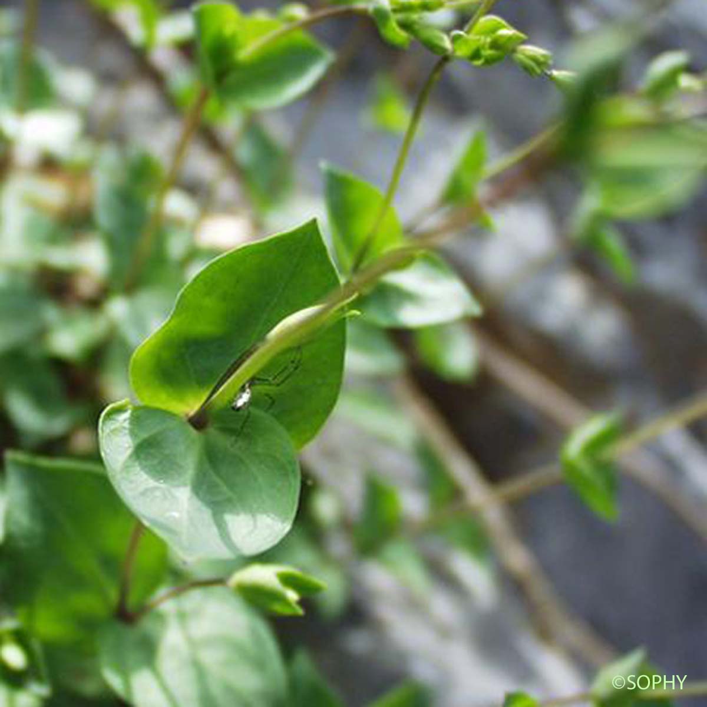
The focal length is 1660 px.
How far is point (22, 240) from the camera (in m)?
0.294
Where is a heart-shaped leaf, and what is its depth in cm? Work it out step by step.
Pixel: (244, 324)
Endpoints: (138, 396), (338, 282)
Size in the image = √((338 - 138)² + (396 - 282)²) = 230 px
Real size ≈ 2.7 cm
Distance = focal length · real size / size in the image = 1660 · 2.7 / 230 = 19.5 cm
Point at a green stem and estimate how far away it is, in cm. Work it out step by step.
Pixel: (402, 158)
Endpoints: (356, 270), (445, 56)
Size in the image = √((445 - 356)² + (270 - 56)²) = 232 px
Real size ≈ 2.8 cm
Distance = focal length · real size / size in the image = 1660 · 2.8 / 232 = 20.0 cm
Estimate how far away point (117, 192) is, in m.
0.277
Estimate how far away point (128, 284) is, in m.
0.271
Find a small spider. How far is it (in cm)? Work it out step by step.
Pixel: (264, 382)
Endpoints: (234, 410), (301, 356)
Size in the image = √((301 - 234)² + (410 - 356)²) = 86 px
Real size ≈ 1.0 cm
Distance = focal length · real size / size in the image = 1660 · 1.0 / 86 = 19.3 cm
